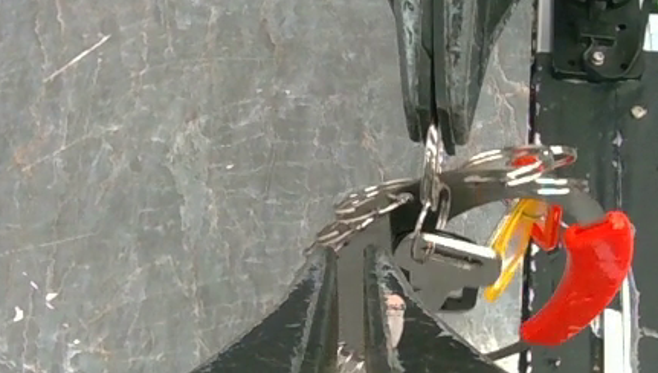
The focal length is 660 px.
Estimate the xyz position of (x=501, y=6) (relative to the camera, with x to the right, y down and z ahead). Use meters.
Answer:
(0.041, -0.042, 0.152)

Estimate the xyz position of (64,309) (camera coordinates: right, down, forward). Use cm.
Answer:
(-18.7, 8.7, 47.7)

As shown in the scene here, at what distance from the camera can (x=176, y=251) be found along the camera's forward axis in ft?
1.60

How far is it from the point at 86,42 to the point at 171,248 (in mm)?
228

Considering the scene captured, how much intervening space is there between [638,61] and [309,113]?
0.26 metres

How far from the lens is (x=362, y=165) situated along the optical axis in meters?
0.50

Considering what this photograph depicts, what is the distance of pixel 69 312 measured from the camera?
1.561 ft

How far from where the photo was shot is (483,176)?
150 millimetres

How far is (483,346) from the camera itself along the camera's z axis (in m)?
0.43

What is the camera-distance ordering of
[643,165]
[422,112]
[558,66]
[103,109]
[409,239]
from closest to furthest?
[422,112], [409,239], [643,165], [558,66], [103,109]

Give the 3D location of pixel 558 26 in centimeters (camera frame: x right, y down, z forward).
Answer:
(18.7, -13.0, 52.7)

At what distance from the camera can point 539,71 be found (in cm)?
52.1

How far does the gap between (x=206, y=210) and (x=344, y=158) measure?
0.11m

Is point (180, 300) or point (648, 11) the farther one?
point (648, 11)

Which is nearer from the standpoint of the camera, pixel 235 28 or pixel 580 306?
pixel 580 306

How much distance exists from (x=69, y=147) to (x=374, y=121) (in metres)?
0.25

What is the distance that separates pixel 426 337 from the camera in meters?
0.09

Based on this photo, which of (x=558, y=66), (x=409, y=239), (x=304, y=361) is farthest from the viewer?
(x=558, y=66)

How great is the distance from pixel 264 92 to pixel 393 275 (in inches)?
17.13

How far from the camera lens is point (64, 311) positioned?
18.74 inches

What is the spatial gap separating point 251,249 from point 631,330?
262 millimetres

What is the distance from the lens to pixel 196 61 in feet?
1.87

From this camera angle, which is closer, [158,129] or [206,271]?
[206,271]
